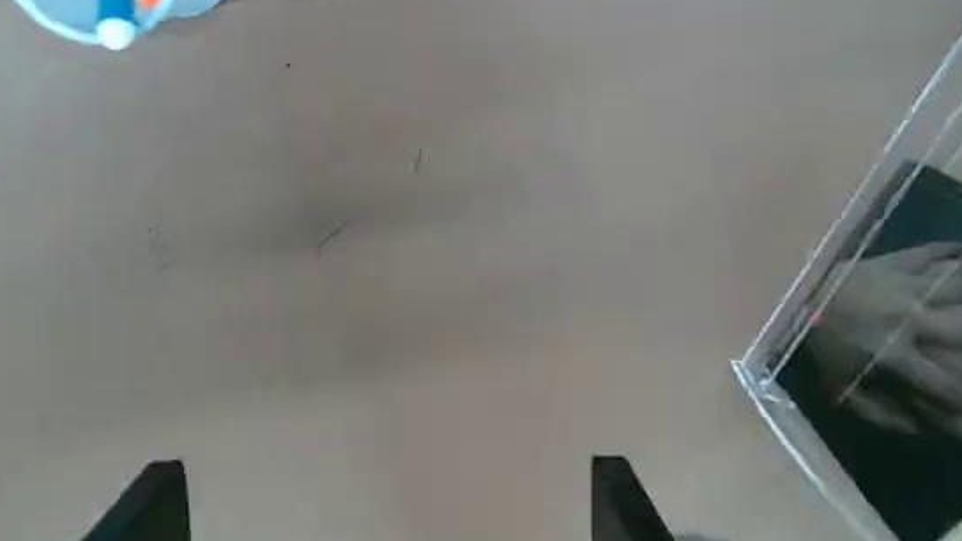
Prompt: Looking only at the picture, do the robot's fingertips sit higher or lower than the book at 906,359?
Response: lower

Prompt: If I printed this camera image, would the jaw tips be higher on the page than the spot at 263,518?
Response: yes

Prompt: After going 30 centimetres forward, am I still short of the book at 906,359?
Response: no

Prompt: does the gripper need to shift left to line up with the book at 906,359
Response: no

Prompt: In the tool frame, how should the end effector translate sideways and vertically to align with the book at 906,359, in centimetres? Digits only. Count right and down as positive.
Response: [26.7, 4.6]

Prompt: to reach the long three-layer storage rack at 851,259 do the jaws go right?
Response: yes

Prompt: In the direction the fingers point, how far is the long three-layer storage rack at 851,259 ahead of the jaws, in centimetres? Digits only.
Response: 27.7

